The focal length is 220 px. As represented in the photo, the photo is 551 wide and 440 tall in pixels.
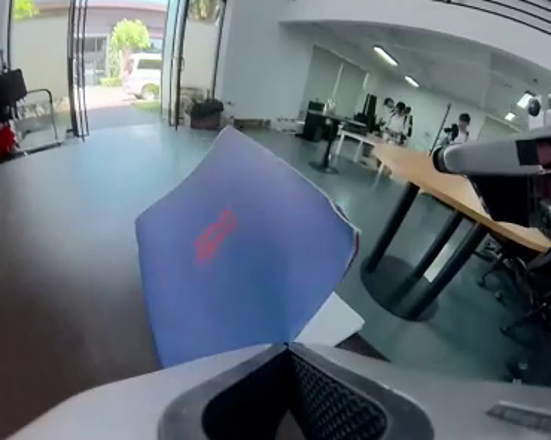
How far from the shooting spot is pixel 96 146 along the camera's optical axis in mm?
2578

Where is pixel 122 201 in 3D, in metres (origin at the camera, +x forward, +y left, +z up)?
(1.700, 1.275, 0.168)

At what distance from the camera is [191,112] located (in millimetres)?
3695

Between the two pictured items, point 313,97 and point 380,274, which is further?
point 313,97

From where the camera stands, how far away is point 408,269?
1.796 metres

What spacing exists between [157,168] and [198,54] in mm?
2889

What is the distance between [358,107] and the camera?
7.058m

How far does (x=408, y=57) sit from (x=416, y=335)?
5.741m

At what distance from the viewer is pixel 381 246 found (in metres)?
1.622

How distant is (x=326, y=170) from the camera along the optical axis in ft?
10.637

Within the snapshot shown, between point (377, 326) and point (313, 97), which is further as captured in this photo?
point (313, 97)

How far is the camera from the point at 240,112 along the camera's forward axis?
4.521 meters

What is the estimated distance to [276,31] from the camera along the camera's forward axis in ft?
13.138

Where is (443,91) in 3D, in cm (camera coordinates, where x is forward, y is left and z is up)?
(513.8, -477.9, 382.8)

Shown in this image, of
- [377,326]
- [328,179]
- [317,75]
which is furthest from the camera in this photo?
[317,75]

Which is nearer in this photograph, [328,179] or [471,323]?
[471,323]

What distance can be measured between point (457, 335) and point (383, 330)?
0.696 meters

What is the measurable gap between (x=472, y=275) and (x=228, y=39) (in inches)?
206.39

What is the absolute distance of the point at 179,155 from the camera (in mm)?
2689

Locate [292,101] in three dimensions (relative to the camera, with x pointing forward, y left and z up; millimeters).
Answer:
(5254, -403, 2938)

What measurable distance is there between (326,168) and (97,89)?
12.968 ft

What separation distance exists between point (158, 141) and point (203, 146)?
0.663 m

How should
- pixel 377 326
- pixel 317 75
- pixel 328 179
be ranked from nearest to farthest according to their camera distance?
pixel 377 326, pixel 328 179, pixel 317 75
